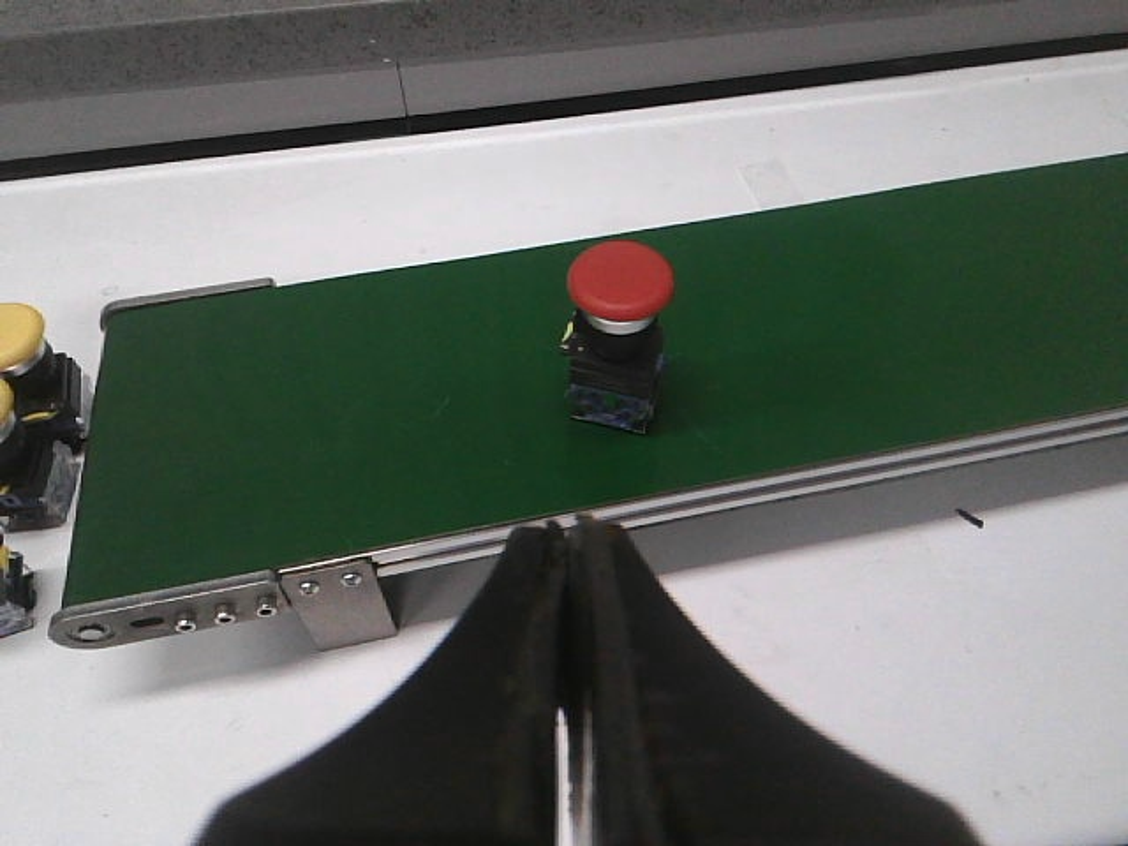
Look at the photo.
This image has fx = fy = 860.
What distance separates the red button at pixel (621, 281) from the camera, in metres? 0.301 metres
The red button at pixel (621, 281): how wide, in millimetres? 36 millimetres
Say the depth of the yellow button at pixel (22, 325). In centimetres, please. 38.6 centimetres
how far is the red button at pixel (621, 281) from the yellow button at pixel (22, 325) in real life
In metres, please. 0.274 metres
